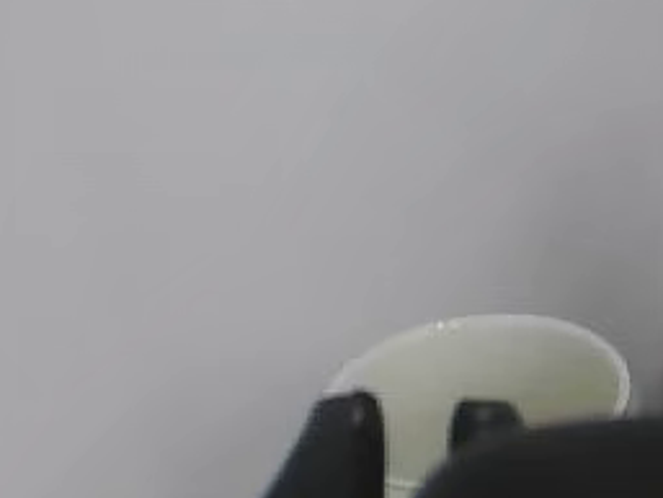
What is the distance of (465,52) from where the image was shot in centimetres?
38.8

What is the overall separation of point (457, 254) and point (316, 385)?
0.066 metres

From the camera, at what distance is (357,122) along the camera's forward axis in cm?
39.5

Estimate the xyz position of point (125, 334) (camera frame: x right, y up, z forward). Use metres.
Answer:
(-0.066, -0.027, 0.417)

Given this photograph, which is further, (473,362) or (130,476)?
(130,476)

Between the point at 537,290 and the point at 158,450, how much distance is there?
137 mm

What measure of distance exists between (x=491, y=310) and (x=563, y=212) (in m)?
0.041

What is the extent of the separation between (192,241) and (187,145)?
3.2cm

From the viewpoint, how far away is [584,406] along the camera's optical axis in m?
0.343

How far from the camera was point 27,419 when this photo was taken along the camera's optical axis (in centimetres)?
42.6

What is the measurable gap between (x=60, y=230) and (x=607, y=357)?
0.570 ft

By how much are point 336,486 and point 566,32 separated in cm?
30.8

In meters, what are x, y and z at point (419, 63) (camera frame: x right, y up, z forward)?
(0.027, 0.057, 0.388)

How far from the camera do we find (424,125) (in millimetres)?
396

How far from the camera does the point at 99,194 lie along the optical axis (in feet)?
1.308

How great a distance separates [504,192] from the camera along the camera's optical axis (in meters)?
0.406

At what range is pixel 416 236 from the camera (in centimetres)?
41.0

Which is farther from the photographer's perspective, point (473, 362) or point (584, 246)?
point (584, 246)

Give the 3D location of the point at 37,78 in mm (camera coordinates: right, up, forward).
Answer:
(-88, 51, 384)

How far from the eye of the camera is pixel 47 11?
37.6cm
